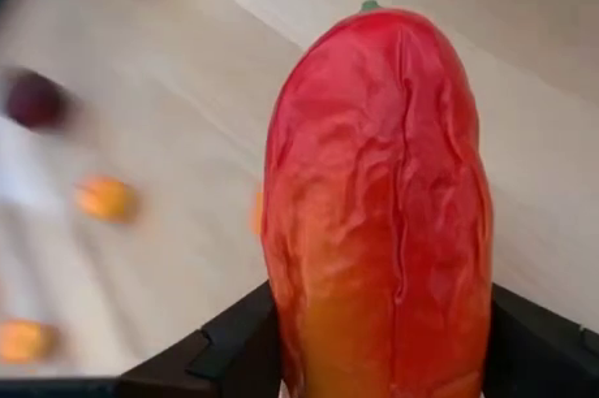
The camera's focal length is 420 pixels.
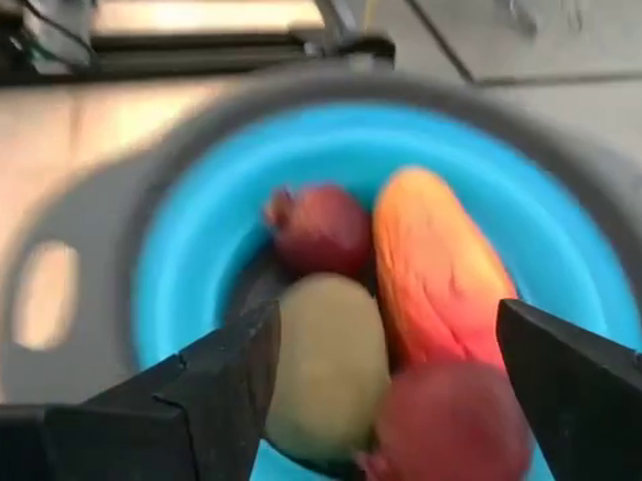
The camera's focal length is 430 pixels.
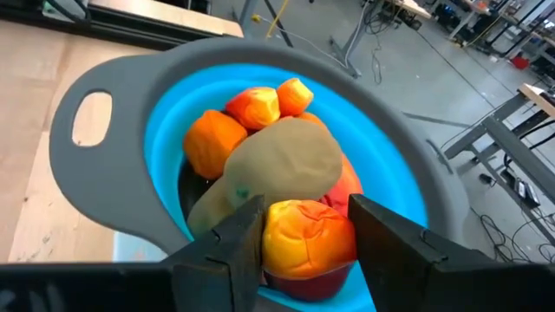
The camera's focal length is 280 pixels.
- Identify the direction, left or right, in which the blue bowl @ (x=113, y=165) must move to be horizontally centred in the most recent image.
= right
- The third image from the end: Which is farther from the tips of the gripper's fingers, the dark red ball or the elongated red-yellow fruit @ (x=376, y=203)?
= dark red ball
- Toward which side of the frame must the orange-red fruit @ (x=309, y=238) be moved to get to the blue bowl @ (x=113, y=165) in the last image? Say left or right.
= left
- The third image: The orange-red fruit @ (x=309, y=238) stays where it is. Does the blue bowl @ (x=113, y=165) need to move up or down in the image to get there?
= down
